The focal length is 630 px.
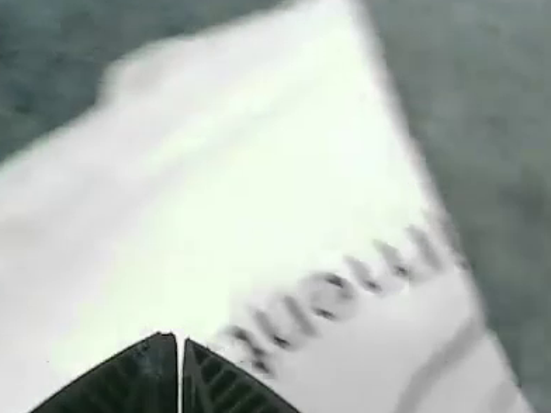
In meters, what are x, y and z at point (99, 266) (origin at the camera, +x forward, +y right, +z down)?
(0.183, -0.052, 0.018)

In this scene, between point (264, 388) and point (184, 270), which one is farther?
point (184, 270)

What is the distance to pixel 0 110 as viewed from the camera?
17.2cm

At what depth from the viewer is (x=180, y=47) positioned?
0.582 ft

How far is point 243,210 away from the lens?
0.19 m

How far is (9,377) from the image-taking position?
0.604ft

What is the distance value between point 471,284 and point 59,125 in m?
0.13

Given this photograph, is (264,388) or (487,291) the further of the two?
(487,291)

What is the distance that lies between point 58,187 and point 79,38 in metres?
0.04

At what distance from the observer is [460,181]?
198 millimetres

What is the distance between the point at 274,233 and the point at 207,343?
0.131ft

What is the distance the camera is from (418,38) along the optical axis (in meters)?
0.19

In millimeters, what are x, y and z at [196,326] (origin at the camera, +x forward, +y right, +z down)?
(190, -24, 37)

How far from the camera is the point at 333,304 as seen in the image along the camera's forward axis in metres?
0.20

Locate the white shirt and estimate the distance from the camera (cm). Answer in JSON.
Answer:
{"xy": [221, 194], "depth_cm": 18.6}

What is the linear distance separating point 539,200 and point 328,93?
0.245ft

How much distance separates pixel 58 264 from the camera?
0.18 m

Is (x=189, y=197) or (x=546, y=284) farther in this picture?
(x=546, y=284)
